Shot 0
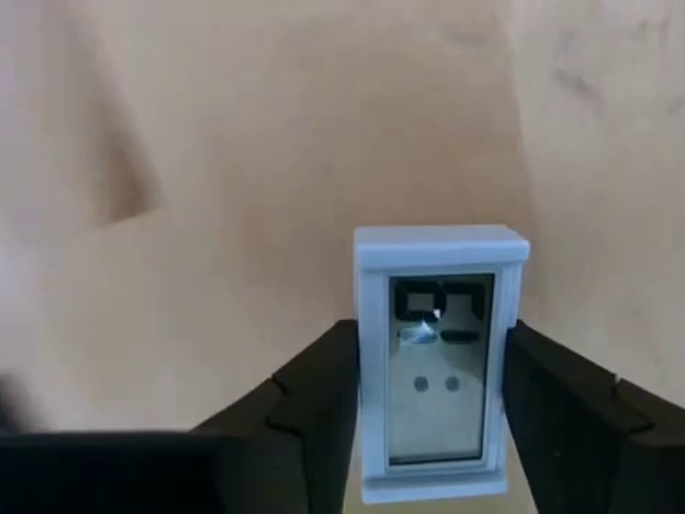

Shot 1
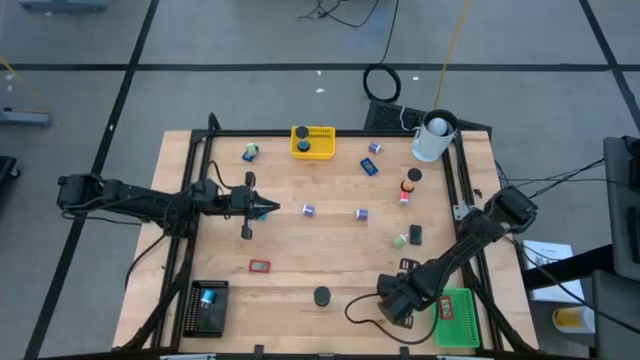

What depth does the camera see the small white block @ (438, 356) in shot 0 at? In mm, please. It's about 99 mm away.
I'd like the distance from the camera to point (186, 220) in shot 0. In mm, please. 129 mm, roughly.
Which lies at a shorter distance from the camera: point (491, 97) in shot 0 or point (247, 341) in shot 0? Point (491, 97) in shot 0, I think.
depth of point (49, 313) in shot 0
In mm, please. Estimated at 146 mm.
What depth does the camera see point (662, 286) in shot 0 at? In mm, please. 115 mm, roughly.
